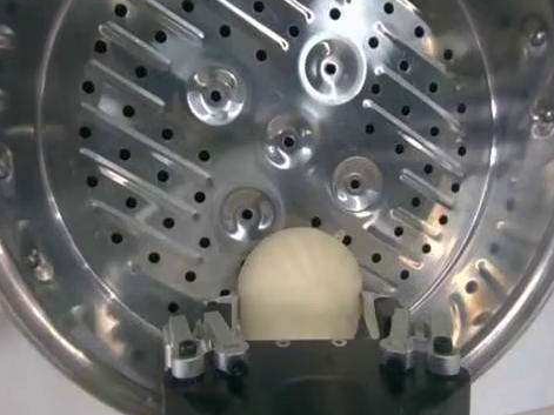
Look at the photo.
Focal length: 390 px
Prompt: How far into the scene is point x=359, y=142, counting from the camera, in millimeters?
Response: About 245 millimeters

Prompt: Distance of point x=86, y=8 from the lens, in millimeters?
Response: About 211 millimeters

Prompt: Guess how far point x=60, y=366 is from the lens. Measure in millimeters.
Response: About 165 millimeters

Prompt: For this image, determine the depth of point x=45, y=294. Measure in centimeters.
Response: About 17.7 centimeters

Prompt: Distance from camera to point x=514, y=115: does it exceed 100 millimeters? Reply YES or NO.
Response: YES

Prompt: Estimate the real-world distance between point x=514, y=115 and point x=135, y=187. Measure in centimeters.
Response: About 23.5 centimeters

